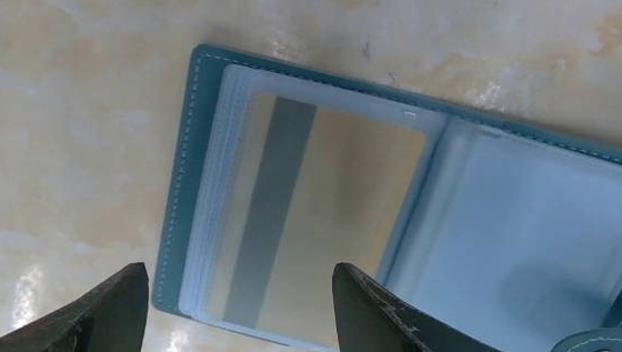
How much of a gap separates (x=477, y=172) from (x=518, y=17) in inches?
1.87

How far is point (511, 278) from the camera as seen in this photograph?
0.158m

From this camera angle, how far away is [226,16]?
0.154 m

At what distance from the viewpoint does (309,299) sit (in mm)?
171

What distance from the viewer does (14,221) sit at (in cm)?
17.7

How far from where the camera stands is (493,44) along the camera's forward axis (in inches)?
6.15

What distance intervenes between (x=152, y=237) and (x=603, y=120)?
0.158 metres

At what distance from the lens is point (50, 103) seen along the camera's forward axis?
0.163 meters

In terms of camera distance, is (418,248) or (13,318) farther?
(13,318)

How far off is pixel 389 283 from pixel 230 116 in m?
0.079

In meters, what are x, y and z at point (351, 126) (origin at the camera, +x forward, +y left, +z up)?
(0.153, -0.012, 0.015)

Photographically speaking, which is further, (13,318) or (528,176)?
(13,318)

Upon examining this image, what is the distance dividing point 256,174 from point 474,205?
0.228 feet

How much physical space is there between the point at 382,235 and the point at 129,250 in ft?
0.316

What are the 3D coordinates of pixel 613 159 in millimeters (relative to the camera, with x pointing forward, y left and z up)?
(148, -85, 4)

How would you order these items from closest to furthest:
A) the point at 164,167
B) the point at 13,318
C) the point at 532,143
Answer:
the point at 532,143 < the point at 164,167 < the point at 13,318

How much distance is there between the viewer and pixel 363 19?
6.08 inches

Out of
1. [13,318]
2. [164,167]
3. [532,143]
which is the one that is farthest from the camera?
[13,318]

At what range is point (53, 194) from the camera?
0.569ft

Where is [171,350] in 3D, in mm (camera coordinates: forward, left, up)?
(194, 59, -74)

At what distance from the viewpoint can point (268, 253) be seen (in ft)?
0.545

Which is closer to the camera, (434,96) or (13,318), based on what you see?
(434,96)

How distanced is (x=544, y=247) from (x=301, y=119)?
3.28 inches
